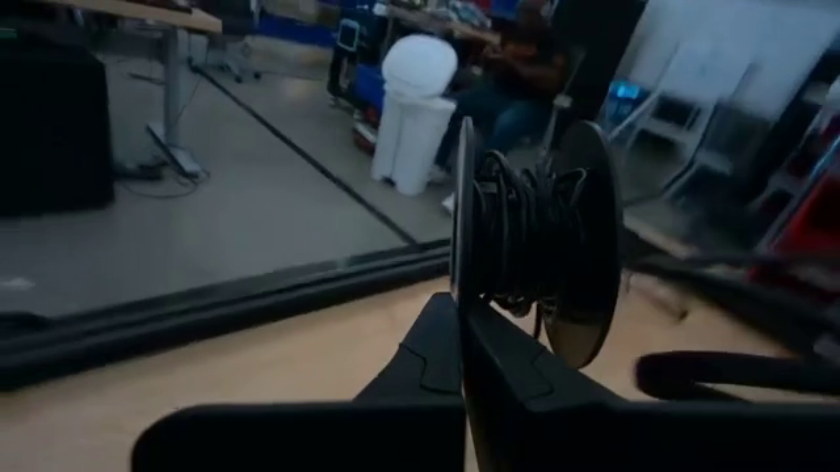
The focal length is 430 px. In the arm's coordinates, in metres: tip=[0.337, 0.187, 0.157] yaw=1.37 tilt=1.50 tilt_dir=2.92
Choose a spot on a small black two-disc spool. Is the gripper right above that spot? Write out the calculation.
Small black two-disc spool: at (529, 234)
Spot straight below the gripper: (462, 313)
Error right in the image ≈ 0.012 m
Error up in the image ≈ 0.011 m
Image right, in the arm's axes = (cos(yaw), sin(yaw)) = (cos(1.37), sin(1.37)) = (0.199, 0.980)
Image up, in the arm's axes = (-sin(yaw), cos(yaw)) = (-0.980, 0.199)
Move = error right × image right + error up × image up = 0.012 × (0.199, 0.980) + 0.011 × (-0.980, 0.199) = (-0.008, 0.014) m
Target = tip + move = (0.337, 0.187) + (-0.008, 0.014) = (0.329, 0.201) m
Distance to move = √((-0.008)² + 0.014²) = 0.016 m
Lined up (within 0.02 m)? 0.016 < 0.02, so yes
